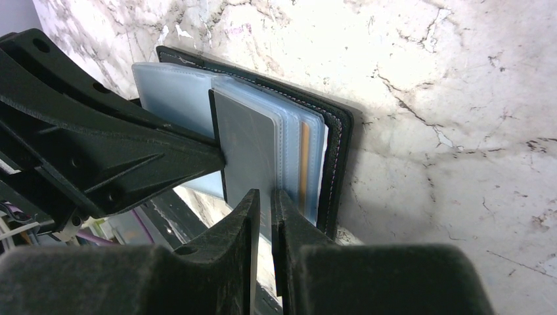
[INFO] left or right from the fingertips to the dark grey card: left
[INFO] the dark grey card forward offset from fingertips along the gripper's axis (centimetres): 2.6
